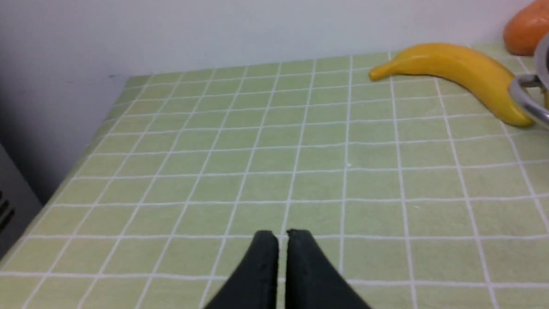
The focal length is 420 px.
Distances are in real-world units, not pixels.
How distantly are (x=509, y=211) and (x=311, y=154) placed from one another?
0.161 meters

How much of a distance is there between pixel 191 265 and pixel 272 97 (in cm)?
22.9

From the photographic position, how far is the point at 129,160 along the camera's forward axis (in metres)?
0.411

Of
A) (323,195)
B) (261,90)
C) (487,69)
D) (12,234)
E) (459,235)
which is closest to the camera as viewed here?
(459,235)

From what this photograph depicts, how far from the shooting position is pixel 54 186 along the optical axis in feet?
2.358

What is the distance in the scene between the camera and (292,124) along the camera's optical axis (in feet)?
1.388

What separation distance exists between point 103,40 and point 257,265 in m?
0.514

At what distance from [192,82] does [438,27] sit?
0.304m

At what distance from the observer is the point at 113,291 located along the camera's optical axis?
29.3 cm

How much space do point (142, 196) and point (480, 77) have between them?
333 mm

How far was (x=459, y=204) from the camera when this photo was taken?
313 millimetres

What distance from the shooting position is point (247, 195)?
1.148ft

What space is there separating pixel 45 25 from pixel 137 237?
0.346 m

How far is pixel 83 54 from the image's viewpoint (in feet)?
1.797

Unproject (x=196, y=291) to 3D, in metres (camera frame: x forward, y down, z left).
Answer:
(0.283, 0.092, 0.053)

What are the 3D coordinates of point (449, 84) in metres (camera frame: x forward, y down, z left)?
(0.444, -0.073, -0.183)

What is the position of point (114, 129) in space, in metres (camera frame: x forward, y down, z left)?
(0.461, -0.028, 0.175)

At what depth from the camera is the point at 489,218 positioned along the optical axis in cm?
29.9

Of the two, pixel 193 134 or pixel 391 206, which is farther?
pixel 193 134

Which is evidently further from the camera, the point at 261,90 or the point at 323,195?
the point at 261,90

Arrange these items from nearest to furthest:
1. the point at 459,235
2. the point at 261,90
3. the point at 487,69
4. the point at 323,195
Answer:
the point at 459,235 → the point at 323,195 → the point at 487,69 → the point at 261,90

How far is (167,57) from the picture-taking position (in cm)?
54.2
